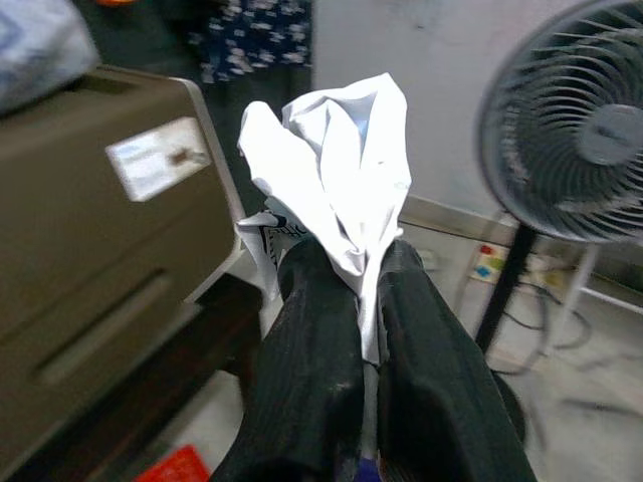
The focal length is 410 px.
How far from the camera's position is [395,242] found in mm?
87

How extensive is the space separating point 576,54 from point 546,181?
5.26 inches

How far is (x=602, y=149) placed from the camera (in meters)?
0.43

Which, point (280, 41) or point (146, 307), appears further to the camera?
point (280, 41)

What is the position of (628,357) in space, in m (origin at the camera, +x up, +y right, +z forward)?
(-0.296, 0.752, 1.003)

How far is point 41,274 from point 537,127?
1.594 feet

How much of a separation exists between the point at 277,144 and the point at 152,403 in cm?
44.5

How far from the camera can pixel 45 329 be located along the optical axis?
29.0cm

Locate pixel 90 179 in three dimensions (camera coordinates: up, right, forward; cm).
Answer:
(4.4, -17.4, 30.9)

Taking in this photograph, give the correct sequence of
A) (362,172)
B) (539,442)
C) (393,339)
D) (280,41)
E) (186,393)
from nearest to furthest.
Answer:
(393,339) → (362,172) → (186,393) → (539,442) → (280,41)

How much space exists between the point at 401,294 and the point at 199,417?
36.47 inches

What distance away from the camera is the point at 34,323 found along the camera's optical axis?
0.28 metres

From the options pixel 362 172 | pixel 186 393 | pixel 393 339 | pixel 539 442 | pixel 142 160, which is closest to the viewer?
pixel 393 339

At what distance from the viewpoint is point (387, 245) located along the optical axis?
0.260 ft

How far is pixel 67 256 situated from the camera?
0.979ft

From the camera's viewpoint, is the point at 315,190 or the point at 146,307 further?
the point at 146,307

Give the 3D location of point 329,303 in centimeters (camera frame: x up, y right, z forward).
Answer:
(-1.1, 0.1, 6.6)

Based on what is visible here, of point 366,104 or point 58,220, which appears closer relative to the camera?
point 366,104

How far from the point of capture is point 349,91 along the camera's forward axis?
99 mm

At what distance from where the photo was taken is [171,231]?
0.38 metres

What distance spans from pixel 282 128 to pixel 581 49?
0.45 meters

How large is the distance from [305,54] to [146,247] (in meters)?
0.98

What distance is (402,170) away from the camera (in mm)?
89
